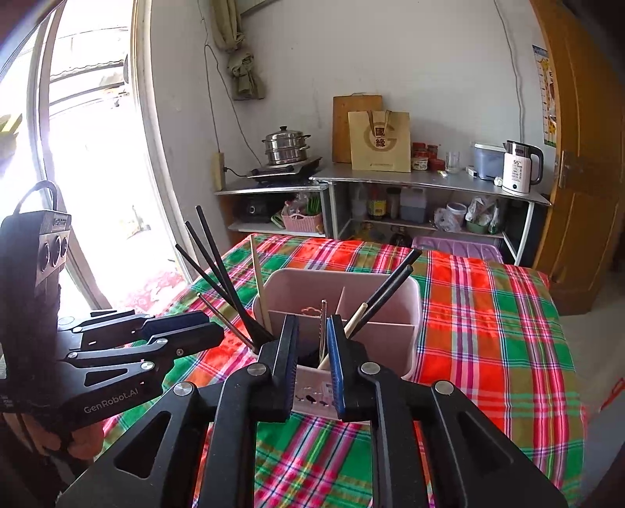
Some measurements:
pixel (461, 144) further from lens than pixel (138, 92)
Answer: yes
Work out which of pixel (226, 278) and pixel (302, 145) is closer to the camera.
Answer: pixel (226, 278)
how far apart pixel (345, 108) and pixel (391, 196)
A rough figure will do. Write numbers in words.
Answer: sixty-one centimetres
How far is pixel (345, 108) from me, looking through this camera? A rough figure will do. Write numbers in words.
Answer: one hundred twenty-three centimetres
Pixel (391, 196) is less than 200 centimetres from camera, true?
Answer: yes
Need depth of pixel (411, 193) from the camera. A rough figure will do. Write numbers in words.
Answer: one hundred twenty-six centimetres
